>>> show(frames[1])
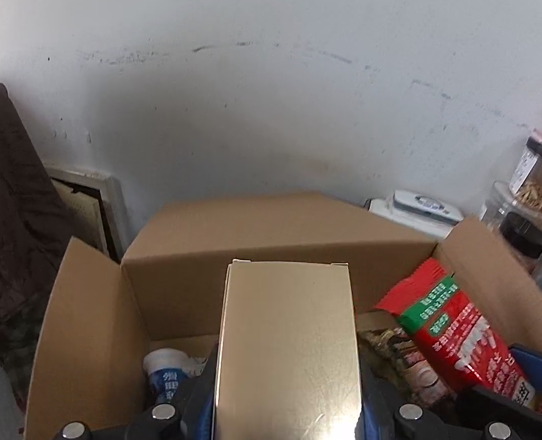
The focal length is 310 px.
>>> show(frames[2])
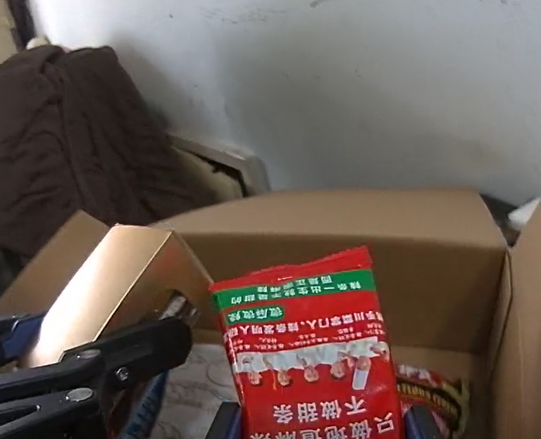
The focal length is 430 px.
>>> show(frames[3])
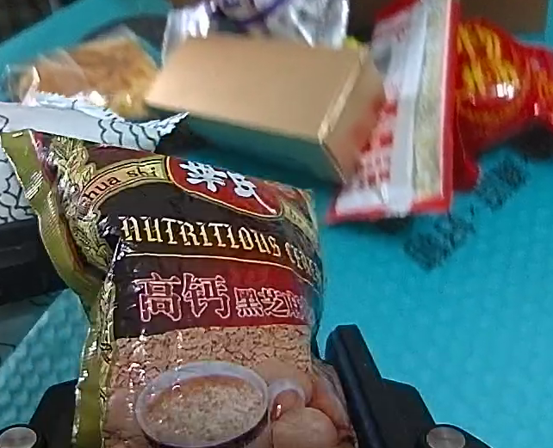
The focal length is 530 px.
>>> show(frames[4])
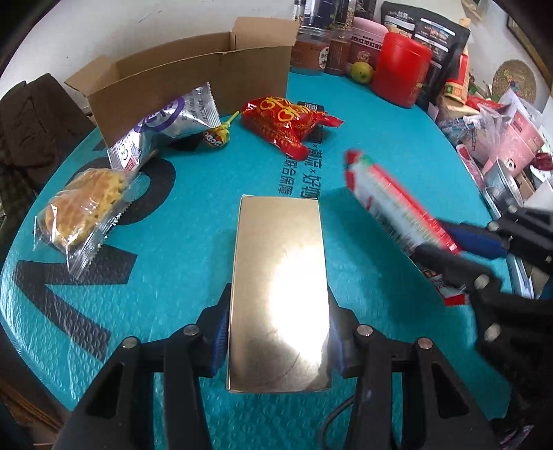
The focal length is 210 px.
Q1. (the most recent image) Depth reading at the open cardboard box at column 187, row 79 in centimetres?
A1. 15

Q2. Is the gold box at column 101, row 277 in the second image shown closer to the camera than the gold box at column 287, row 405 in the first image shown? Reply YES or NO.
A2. NO

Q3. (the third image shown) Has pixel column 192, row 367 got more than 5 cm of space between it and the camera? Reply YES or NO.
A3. YES

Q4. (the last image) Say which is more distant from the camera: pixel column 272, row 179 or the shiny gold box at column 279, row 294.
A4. pixel column 272, row 179

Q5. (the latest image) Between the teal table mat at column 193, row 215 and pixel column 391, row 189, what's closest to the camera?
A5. pixel column 391, row 189

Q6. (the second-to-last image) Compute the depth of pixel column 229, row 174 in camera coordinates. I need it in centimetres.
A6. 10

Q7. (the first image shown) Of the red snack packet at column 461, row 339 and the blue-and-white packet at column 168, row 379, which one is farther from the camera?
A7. blue-and-white packet

